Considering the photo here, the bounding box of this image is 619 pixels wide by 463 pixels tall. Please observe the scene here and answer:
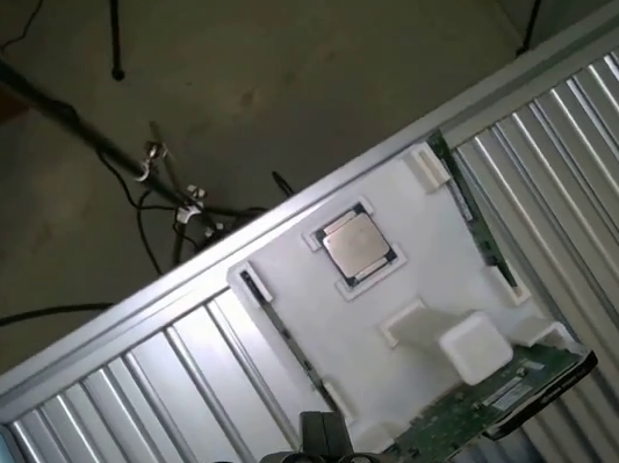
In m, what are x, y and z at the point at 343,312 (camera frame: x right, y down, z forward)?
(0.027, 0.065, 0.363)

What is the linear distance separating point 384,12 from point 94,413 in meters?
1.325

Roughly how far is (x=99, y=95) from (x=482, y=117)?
1172mm

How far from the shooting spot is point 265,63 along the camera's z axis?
1310 millimetres

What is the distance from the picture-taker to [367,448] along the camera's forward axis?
1.092 feet

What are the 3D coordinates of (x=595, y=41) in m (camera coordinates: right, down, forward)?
(0.251, -0.167, 0.419)

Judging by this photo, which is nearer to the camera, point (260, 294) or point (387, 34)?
point (260, 294)

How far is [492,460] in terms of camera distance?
366 millimetres

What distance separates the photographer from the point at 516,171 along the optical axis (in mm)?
397

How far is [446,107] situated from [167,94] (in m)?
1.057

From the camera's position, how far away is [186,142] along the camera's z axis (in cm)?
126.1

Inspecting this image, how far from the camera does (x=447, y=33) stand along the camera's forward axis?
1348mm

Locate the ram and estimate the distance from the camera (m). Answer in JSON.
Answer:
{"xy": [476, 222], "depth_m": 0.363}

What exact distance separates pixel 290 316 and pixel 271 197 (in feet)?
2.957

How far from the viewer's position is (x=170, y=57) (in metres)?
1.296

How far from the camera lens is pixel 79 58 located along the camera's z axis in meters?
1.278

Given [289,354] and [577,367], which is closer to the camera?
[577,367]

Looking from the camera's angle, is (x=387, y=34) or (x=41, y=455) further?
(x=387, y=34)
